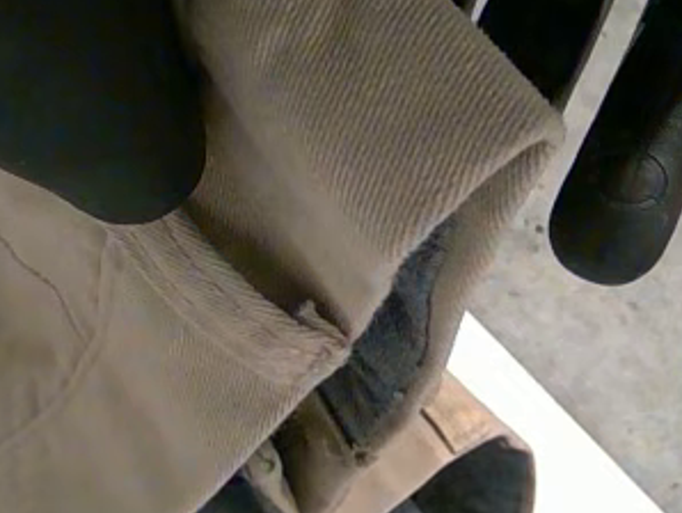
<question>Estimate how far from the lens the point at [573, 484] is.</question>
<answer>21.1in.</answer>
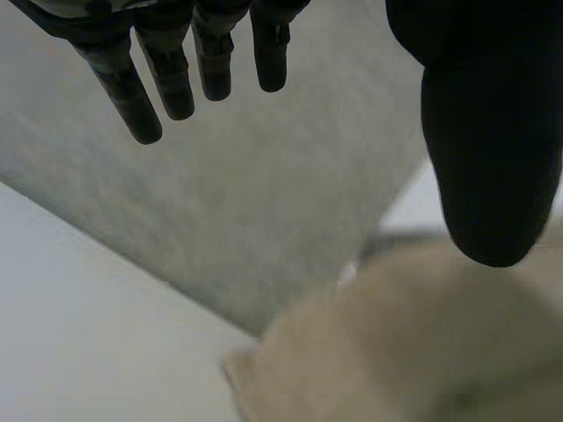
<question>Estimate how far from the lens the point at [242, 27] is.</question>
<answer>21.3in.</answer>
